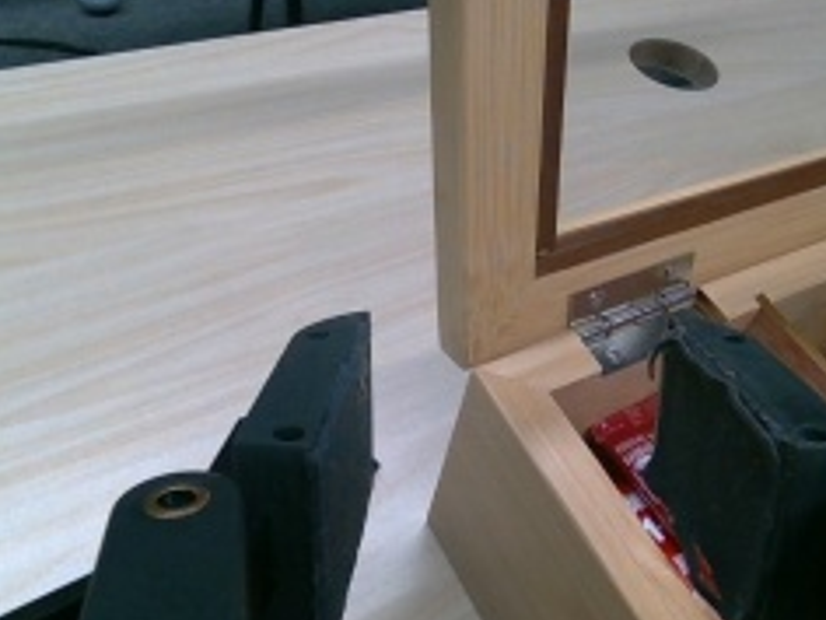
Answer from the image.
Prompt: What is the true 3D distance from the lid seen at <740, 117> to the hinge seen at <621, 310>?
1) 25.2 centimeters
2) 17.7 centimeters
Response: 1

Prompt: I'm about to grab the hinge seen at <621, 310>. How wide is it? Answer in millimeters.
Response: 17 millimeters

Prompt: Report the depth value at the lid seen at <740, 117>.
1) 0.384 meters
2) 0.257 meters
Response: 1

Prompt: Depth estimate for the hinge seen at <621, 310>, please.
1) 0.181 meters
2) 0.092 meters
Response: 1

